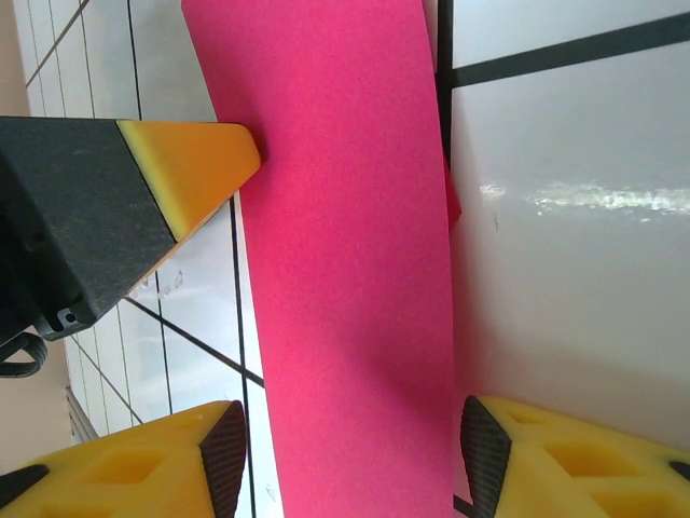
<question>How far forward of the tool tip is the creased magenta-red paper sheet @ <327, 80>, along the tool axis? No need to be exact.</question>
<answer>6 cm along the approach axis.</answer>
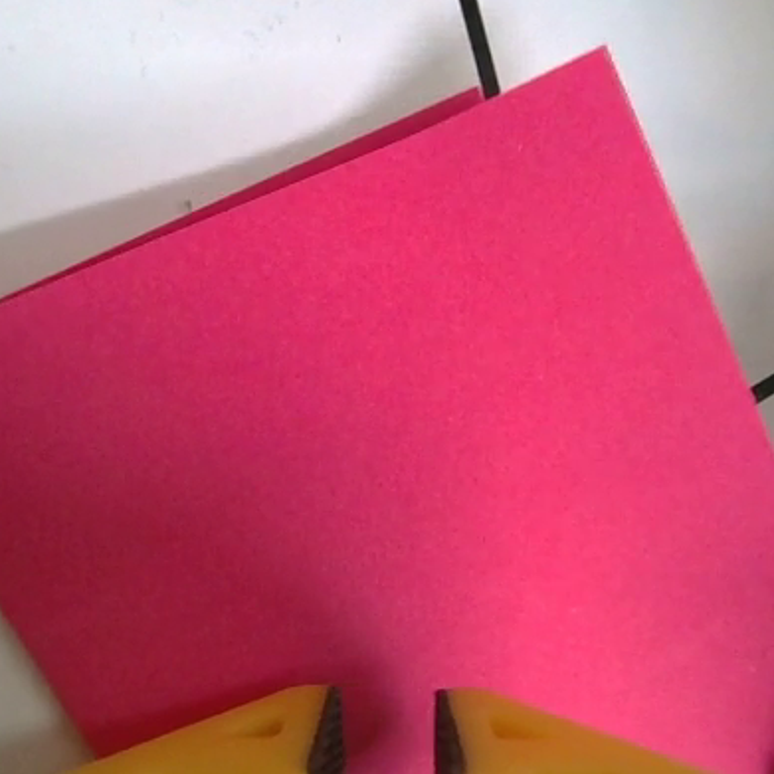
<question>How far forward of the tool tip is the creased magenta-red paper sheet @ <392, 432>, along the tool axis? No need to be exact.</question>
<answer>2 cm along the approach axis.</answer>
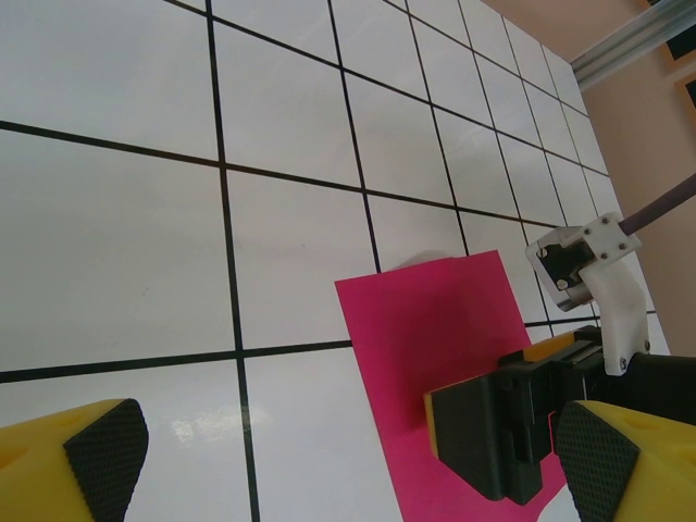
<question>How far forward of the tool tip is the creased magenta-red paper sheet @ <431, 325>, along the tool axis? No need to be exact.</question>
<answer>17 cm along the approach axis.</answer>
